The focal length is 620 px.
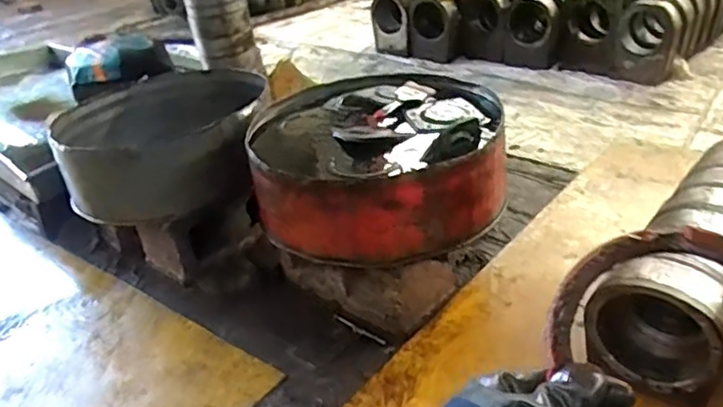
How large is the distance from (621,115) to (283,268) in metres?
1.29

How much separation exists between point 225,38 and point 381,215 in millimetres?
1028

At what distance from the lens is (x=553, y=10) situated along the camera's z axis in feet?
7.73

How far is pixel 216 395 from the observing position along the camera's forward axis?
118.5cm

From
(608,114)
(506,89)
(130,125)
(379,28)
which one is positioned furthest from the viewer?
(379,28)

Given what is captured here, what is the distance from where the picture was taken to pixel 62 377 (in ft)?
3.99

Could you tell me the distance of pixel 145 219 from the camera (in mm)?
1421

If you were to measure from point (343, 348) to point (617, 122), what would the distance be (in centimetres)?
128.9

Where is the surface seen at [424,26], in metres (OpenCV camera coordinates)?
(0.259, -0.727, 2.570)

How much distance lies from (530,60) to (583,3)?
0.28 metres

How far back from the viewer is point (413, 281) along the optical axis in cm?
121.9

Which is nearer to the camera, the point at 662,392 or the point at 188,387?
the point at 662,392

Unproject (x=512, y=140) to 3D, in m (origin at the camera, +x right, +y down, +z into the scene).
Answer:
(0.473, -0.197, 1.954)

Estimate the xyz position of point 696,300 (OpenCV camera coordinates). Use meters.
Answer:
(0.523, 0.151, 0.975)

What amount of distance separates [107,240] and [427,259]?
858 millimetres

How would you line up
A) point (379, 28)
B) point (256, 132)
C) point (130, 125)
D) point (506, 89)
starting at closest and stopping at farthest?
point (256, 132) < point (130, 125) < point (506, 89) < point (379, 28)

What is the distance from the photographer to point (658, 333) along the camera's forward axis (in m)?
1.08

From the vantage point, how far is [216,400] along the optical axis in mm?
1174

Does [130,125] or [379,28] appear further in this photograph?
[379,28]

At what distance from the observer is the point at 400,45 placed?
8.603 feet

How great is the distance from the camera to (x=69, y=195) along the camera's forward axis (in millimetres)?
1500

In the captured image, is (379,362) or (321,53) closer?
(379,362)

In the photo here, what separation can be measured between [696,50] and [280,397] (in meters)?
2.12
